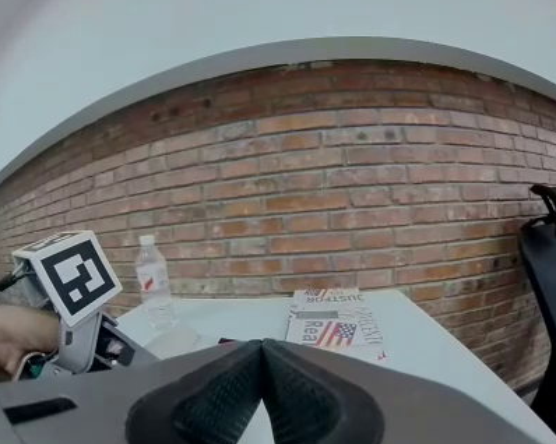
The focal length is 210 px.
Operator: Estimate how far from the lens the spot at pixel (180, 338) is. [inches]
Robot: Roughly 15.5 in from the viewpoint.
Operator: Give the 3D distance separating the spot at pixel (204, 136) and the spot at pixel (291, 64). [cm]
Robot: Straight line: 35.1 cm.
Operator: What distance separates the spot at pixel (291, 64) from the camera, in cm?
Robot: That's 58.2 cm.
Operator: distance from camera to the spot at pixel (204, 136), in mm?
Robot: Its depth is about 616 mm.
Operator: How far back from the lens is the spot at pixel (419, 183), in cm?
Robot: I'd say 56.3 cm.
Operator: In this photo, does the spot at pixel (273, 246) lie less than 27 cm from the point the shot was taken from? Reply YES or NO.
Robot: NO
